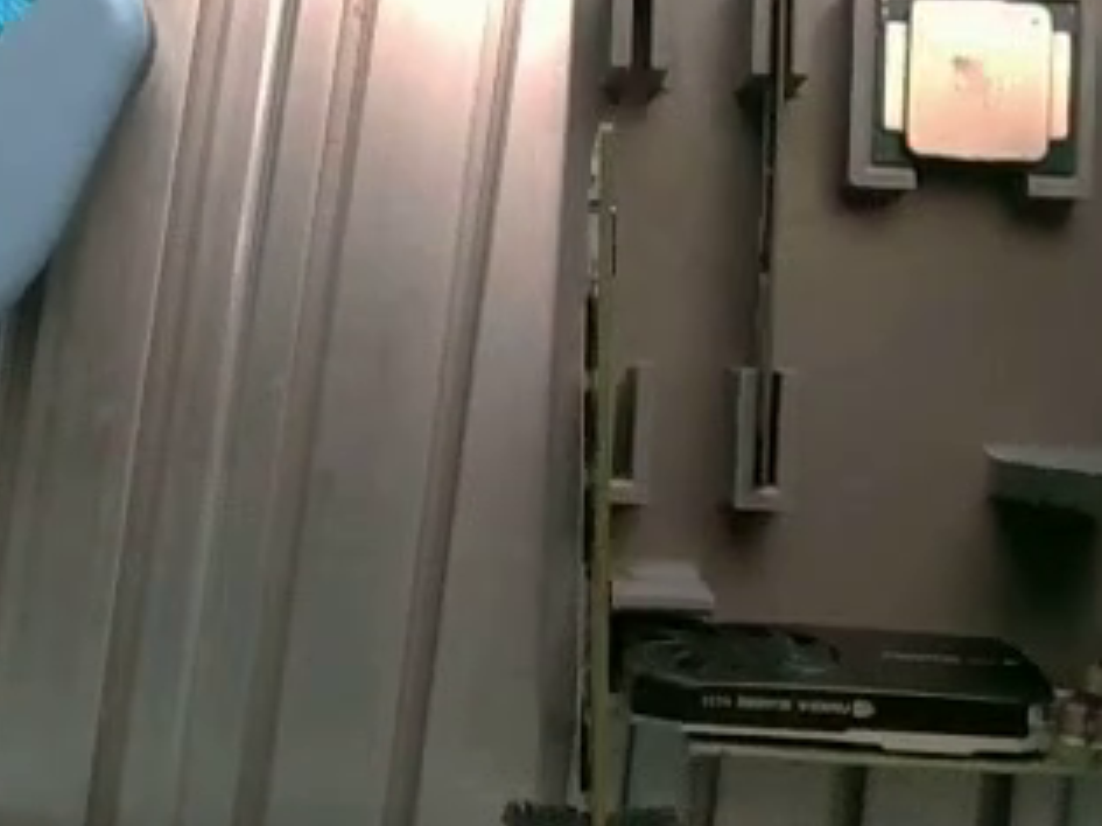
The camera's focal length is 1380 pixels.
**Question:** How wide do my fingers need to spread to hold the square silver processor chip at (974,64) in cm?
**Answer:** 4.9 cm

